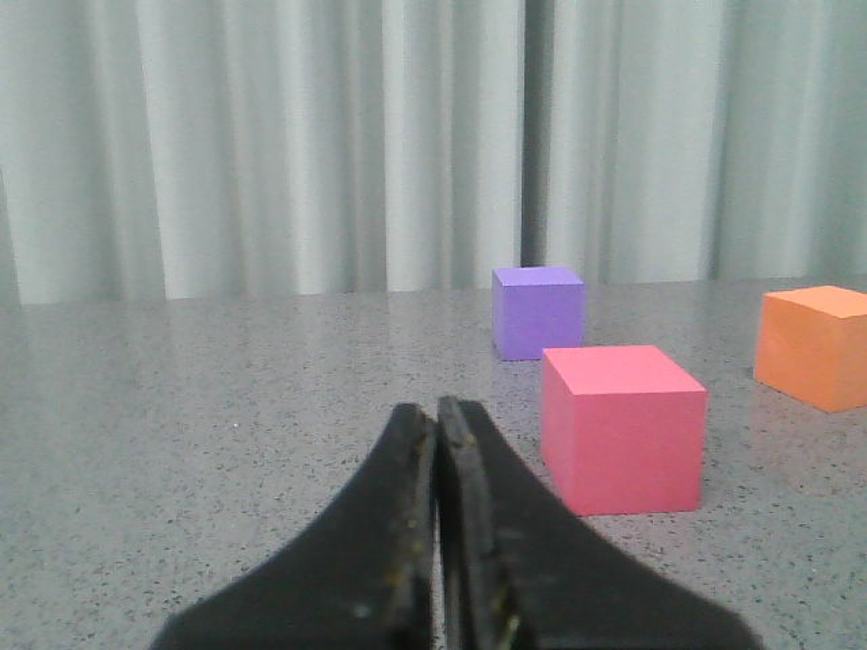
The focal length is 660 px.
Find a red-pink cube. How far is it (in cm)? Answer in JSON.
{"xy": [623, 425], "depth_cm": 29.9}
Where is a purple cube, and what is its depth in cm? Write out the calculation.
Location: (538, 310)
Edges: (492, 313), (584, 313)
Span in pixels = 584 - 492 = 92 px
True span ≈ 7.2 cm
Distance from the camera = focal length · true span / span in pixels = 660 · 7.2 / 92 = 51.7 cm
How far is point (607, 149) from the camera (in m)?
0.735
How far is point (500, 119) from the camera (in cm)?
69.0
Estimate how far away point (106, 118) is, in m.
0.691
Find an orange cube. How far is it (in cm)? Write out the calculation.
Location: (814, 344)
Edges: (810, 287), (810, 404)
Span in pixels = 404 - 287 = 117 px
True span ≈ 8.0 cm
Distance from the camera = focal length · true span / span in pixels = 660 · 8.0 / 117 = 45.1 cm
